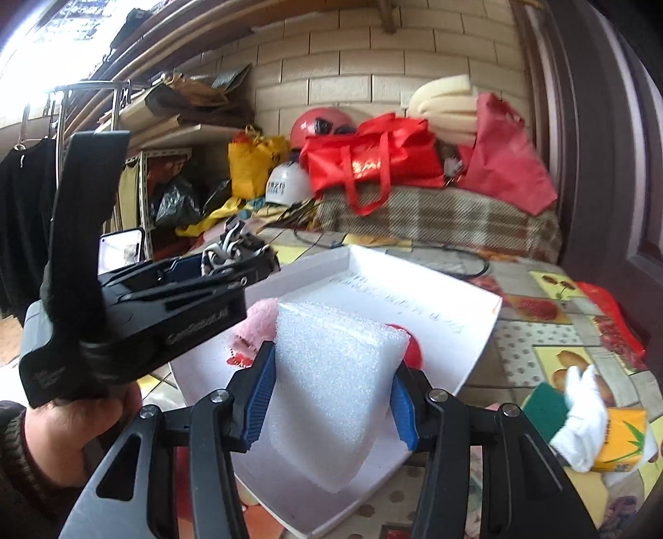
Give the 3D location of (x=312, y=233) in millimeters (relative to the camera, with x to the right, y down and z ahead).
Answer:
(-40, -116, 624)

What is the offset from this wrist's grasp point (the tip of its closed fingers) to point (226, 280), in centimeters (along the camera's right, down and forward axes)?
(-5.9, -3.6, 0.7)

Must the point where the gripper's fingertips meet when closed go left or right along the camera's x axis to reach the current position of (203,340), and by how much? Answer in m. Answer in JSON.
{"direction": "left", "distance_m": 0.057}

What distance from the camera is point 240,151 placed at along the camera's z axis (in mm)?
780

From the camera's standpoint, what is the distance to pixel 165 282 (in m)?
0.16

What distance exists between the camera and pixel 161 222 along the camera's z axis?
2.892ft

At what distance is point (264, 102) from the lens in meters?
0.94

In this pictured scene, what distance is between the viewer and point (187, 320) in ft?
0.31

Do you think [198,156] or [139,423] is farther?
[198,156]

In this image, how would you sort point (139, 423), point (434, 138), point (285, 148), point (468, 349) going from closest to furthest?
point (139, 423)
point (468, 349)
point (434, 138)
point (285, 148)

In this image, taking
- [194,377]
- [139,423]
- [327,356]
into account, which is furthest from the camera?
[194,377]

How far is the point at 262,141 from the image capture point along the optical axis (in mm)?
862

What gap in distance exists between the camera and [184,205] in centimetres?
85.2

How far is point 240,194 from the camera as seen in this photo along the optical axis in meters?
0.89

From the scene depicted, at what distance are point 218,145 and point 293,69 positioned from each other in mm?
501

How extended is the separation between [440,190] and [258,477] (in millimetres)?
717

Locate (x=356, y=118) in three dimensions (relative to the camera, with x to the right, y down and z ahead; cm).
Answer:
(9.9, -57.3, 77.0)

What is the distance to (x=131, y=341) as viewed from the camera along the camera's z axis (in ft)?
0.23

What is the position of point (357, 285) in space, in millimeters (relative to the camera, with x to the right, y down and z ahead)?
(42, 7, 364)

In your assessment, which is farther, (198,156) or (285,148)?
(198,156)

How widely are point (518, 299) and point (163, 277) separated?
453mm

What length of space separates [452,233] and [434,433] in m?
0.67

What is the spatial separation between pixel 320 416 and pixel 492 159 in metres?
0.70

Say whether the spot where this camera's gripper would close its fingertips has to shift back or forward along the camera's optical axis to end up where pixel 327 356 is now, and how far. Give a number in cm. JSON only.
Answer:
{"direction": "back", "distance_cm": 3.4}

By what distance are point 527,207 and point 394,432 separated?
0.64m

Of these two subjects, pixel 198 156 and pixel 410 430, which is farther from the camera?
pixel 198 156

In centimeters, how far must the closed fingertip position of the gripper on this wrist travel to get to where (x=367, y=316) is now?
17.0
